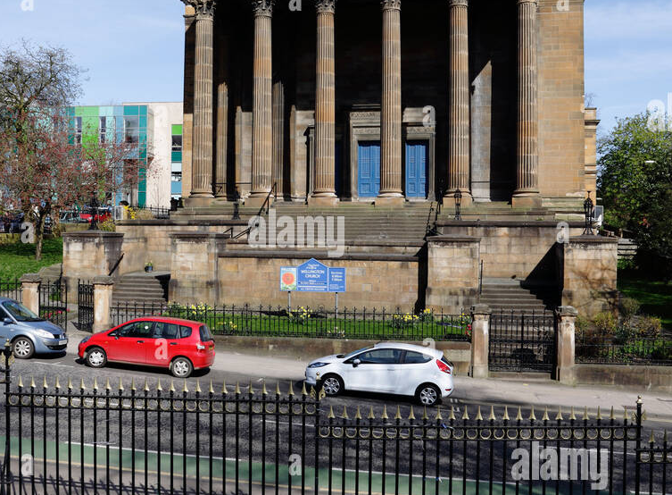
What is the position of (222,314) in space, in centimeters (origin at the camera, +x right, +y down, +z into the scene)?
(-419, 249, 2512)

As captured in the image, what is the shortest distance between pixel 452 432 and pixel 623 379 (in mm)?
14000

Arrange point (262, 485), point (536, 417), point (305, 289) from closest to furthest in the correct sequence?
point (262, 485)
point (536, 417)
point (305, 289)

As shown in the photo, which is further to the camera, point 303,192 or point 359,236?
point 303,192

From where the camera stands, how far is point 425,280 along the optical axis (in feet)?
90.5

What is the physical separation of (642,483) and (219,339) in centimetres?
1438

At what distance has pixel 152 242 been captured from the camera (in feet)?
103

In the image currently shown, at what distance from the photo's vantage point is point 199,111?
1396 inches

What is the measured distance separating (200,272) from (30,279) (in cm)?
648

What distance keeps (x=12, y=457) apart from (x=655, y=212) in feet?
126

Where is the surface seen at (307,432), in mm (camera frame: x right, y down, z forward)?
(-589, 3761, 13840)

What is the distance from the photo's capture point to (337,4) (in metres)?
37.4

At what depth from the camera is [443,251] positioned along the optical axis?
88.2 feet

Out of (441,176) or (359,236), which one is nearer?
(359,236)

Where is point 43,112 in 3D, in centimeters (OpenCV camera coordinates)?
(-2020, -931, 4685)

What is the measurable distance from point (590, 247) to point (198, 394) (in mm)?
21633

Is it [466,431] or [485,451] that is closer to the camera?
[466,431]

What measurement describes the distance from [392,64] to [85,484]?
27.9 metres

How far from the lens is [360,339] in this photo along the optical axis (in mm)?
22231

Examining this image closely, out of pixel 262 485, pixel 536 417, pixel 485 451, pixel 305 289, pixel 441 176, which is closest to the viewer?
pixel 262 485

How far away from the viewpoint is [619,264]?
45.0 meters

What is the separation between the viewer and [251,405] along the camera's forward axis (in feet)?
28.0

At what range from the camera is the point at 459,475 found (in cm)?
1197
